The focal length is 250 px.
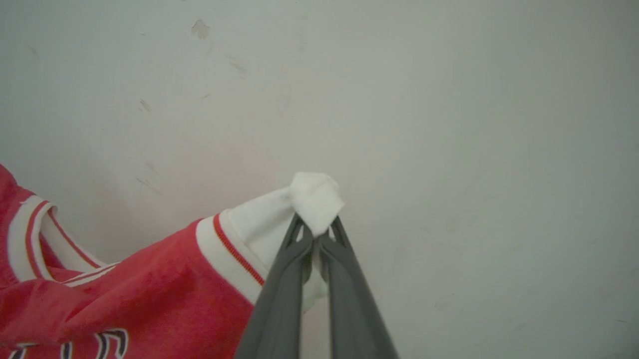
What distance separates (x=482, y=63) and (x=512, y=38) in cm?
2.8

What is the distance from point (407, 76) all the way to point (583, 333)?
1.934 feet

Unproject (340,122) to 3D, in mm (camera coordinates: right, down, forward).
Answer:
(25, -61, 267)

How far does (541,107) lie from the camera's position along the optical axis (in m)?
0.233

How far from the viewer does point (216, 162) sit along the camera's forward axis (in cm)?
28.1

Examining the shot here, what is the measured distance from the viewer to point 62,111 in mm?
255

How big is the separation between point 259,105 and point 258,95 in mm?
10

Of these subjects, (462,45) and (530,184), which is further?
(530,184)

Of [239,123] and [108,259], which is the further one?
[108,259]

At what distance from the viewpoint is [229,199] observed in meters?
0.299

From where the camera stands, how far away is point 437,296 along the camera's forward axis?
37.0cm

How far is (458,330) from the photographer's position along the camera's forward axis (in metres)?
0.403

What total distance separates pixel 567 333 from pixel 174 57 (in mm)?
741

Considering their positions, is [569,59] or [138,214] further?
[138,214]

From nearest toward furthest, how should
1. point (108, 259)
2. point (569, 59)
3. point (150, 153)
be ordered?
point (569, 59), point (150, 153), point (108, 259)

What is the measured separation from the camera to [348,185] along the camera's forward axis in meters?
0.295

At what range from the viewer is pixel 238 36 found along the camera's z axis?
22.2 cm

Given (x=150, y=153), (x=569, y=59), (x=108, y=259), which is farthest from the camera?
(x=108, y=259)

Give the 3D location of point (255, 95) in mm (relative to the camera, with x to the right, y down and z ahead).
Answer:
(-63, -86, 255)

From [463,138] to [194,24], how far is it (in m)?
0.296

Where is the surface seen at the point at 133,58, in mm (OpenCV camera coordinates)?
(-182, -120, 239)

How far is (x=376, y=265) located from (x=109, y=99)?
374mm

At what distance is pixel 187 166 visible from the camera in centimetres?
28.2
